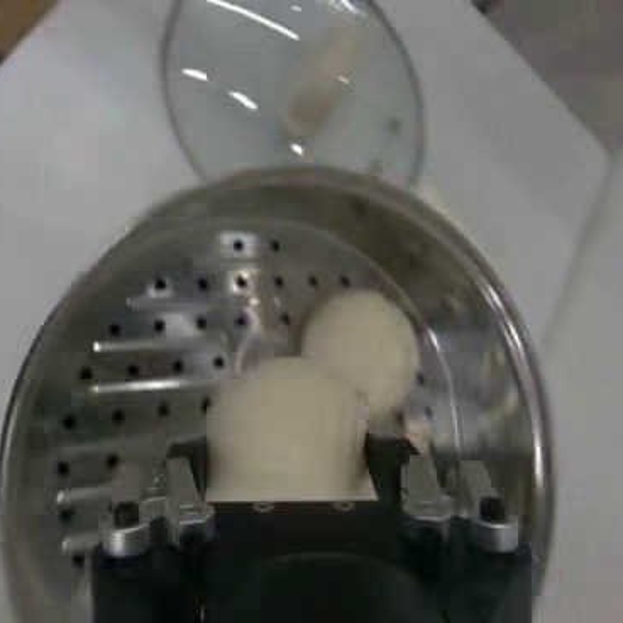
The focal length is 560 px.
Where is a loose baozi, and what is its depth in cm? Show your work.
Location: (361, 342)
Endpoints: (323, 307), (411, 386)
Size in pixels = sqrt((411 - 323)^2 + (386 - 307)^2) = 118 px
Actual size ≈ 7.0 cm
Distance from the camera = focal length * actual size / size in pixels = 560 * 7.0 / 118 = 33.2 cm
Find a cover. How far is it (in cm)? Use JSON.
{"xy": [292, 85], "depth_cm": 54.3}
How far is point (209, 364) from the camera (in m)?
0.321
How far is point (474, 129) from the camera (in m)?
0.638
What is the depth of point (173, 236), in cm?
31.9
